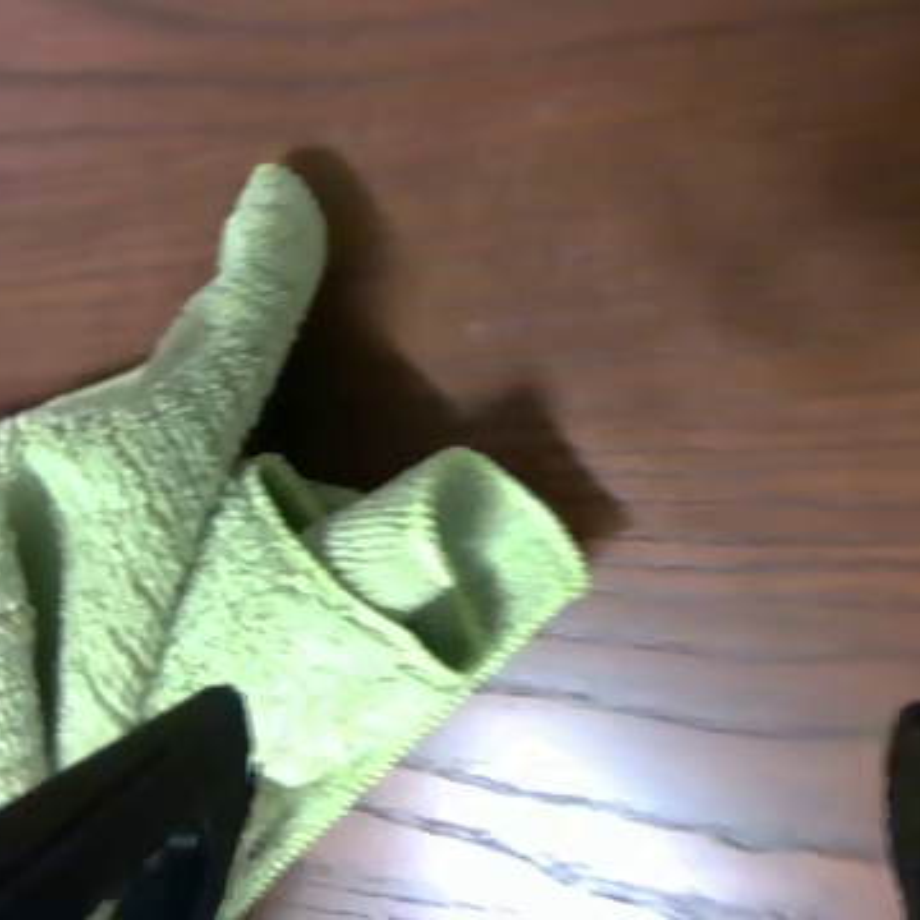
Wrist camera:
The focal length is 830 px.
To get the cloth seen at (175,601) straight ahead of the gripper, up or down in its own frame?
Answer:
down
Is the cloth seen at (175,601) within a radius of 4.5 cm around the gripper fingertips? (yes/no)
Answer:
no
